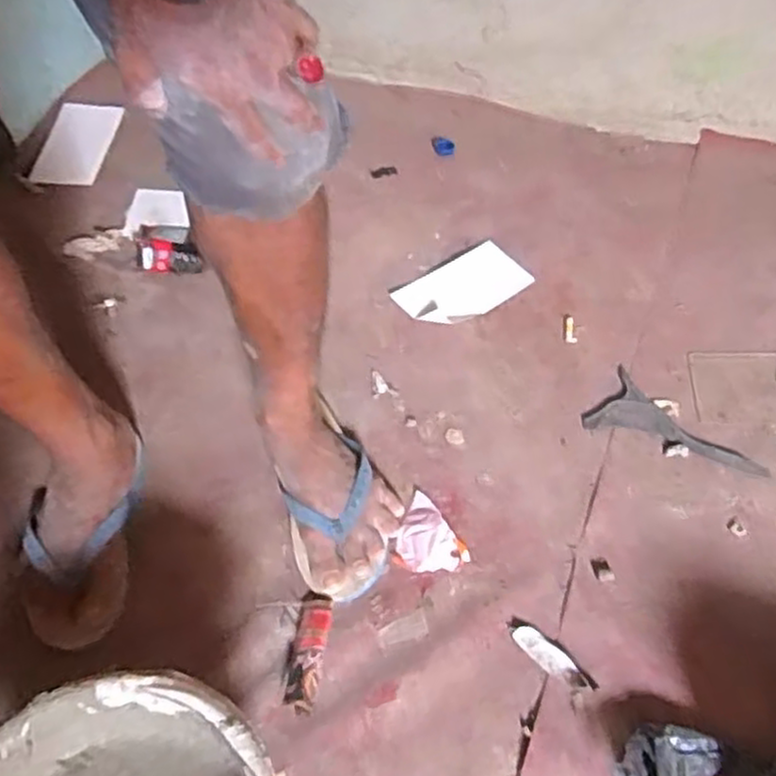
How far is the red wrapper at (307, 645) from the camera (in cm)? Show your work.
Opposite edges: (320, 595), (295, 711)
Physical size ≈ 11.9 cm
Size in pixels = √((320 - 295)² + (711 - 595)²) = 119 px
Focal length ≈ 740 px
Distance = focal length · physical size / size in pixels = 740 · 11.9 / 119 = 74.0 cm
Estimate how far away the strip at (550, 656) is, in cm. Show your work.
Opposite edges: (515, 627), (590, 688)
Physical size ≈ 9.6 cm
Size in pixels = √((590 - 515)² + (688 - 627)²) = 97 px
Distance = focal length · physical size / size in pixels = 740 · 9.6 / 97 = 73.2 cm
